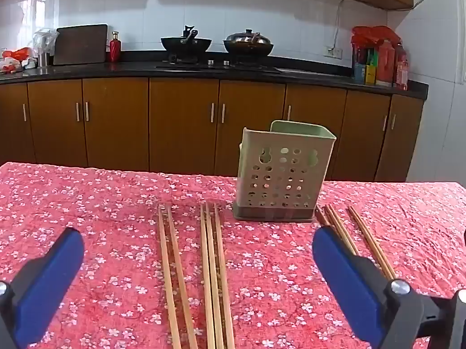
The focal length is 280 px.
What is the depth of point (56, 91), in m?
1.388
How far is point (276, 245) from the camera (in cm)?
34.8
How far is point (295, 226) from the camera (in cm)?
39.0
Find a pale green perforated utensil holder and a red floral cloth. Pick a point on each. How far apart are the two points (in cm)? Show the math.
Pale green perforated utensil holder: pixel (283, 177), depth ≈ 37.5 cm
Red floral cloth: pixel (65, 220), depth ≈ 36.9 cm
Offset across the image ≈ 32.4 cm
Depth offset = 37.5 - 36.9 = 0.6 cm
Straight-line distance = sqrt(offset across the image^2 + depth offset^2) = sqrt(32.4^2 + 0.6^2) = 32.4 cm
